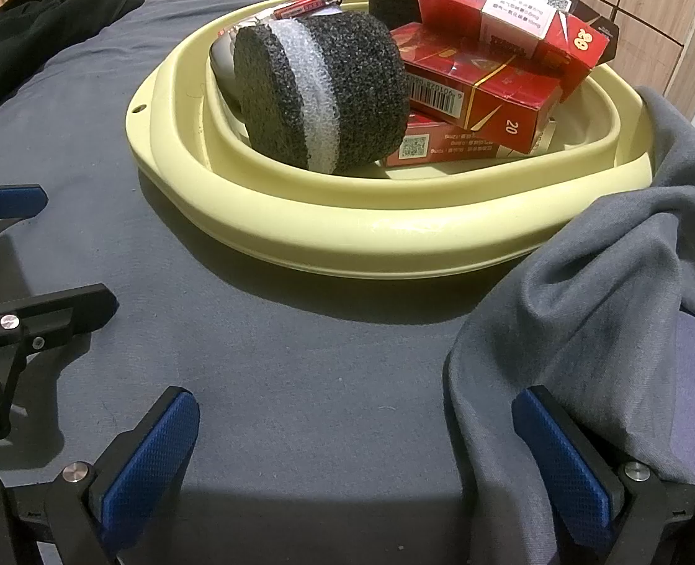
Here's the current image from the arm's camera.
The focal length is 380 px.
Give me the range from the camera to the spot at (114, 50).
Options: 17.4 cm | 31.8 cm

31.8 cm

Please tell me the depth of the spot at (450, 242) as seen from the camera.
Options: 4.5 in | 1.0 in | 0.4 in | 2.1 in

4.5 in

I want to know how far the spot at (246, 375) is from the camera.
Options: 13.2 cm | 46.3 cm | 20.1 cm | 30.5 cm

13.2 cm

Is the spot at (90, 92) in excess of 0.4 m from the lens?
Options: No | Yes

No

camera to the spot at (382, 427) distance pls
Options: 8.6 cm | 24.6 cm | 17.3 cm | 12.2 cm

12.2 cm

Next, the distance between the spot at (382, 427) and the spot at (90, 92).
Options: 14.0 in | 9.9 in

14.0 in

